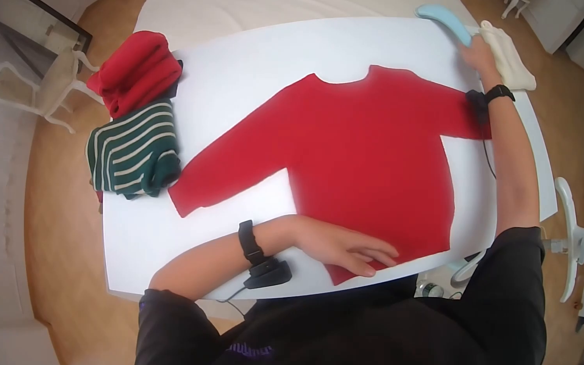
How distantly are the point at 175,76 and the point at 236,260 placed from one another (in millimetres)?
404

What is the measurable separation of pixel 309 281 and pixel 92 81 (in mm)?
625

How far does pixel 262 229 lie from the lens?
0.336 m

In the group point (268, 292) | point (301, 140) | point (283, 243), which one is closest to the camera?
point (283, 243)

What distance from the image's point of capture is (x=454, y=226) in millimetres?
397

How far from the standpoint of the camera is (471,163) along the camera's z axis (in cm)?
39.3

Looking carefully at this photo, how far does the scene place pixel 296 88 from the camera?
17.71 inches

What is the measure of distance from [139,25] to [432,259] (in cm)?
162.1

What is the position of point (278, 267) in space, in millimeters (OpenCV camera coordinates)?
(-18, 125, 338)

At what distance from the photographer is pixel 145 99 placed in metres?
0.422

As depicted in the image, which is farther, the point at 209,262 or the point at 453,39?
the point at 453,39

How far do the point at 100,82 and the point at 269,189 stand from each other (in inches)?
17.18

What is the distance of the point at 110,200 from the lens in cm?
44.0

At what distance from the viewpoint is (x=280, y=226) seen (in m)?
0.334

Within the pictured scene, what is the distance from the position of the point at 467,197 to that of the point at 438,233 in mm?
117

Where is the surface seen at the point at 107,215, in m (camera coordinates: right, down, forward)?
(-0.433, 0.081, 0.439)

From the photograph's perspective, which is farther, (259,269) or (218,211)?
(218,211)

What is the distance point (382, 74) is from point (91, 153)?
671 millimetres

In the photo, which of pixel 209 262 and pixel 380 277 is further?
pixel 380 277

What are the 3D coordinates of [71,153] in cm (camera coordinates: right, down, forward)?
(-161.2, -20.4, 119.7)

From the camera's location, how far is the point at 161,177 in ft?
1.285

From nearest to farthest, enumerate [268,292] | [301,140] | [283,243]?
[283,243]
[268,292]
[301,140]

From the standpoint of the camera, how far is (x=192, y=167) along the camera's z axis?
0.434 meters
